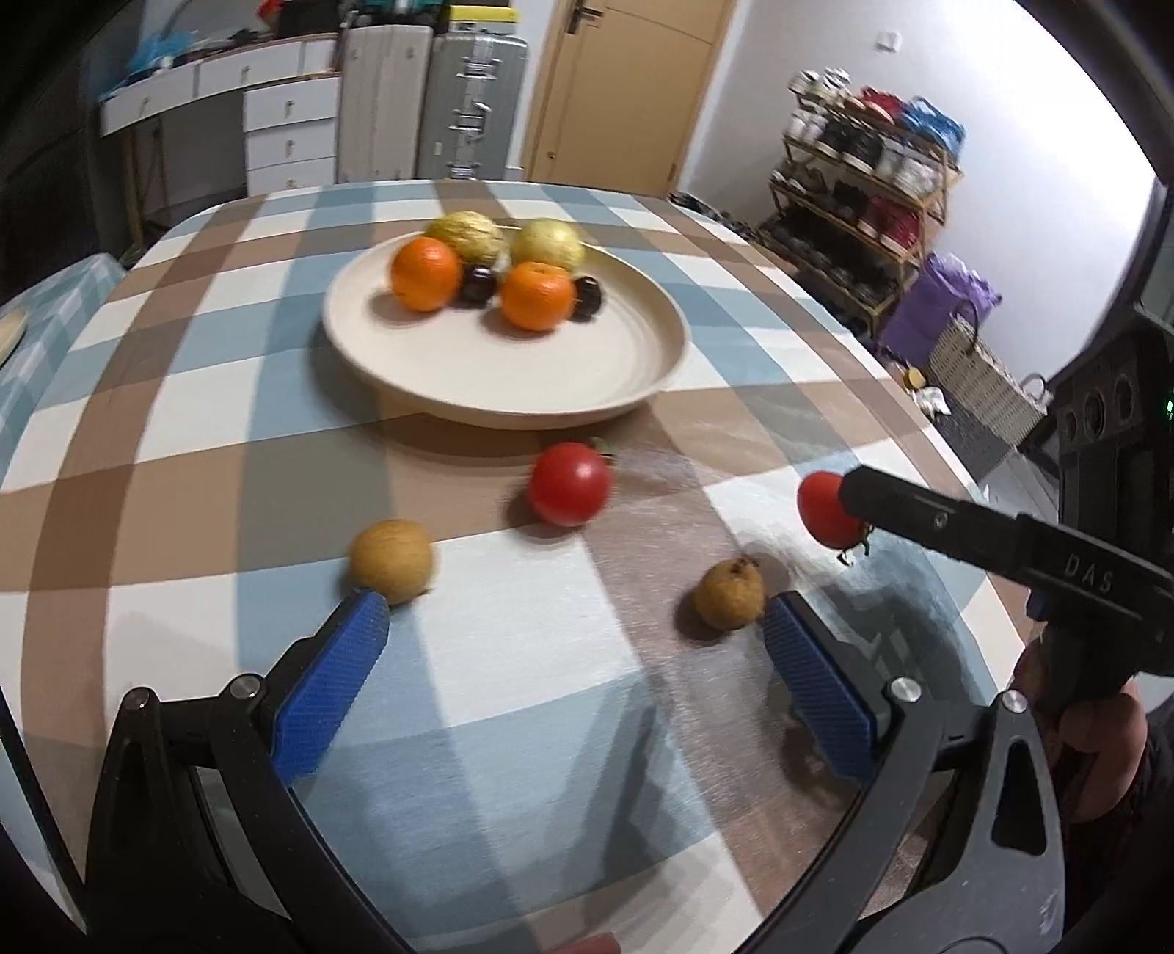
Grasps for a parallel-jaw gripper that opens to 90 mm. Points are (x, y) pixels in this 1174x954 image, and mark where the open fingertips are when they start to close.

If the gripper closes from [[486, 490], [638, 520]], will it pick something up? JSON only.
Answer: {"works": true}

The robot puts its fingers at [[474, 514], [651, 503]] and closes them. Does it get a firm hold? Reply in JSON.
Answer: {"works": true}

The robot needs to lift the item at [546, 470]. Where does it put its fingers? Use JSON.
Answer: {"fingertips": [[500, 481], [628, 523]]}

